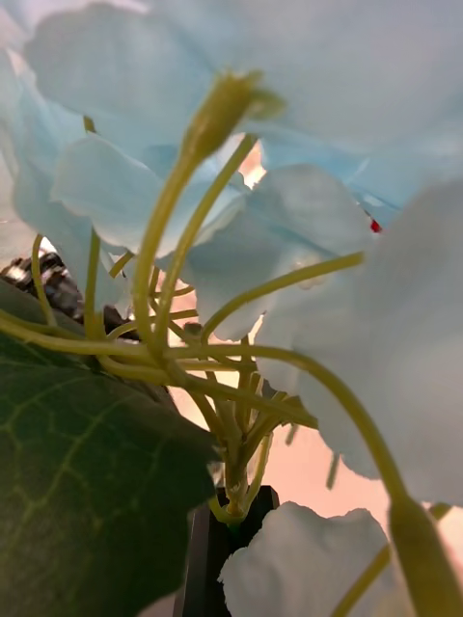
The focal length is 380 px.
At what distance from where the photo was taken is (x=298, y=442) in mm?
484

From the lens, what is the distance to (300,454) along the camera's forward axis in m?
0.474

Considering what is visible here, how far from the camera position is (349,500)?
40.6 cm

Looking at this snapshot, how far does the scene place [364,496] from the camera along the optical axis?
398mm

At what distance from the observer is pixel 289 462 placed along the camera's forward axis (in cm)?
48.0

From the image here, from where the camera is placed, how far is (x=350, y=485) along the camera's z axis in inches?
16.25

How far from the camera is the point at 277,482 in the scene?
0.479 meters

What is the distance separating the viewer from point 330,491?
0.426 m
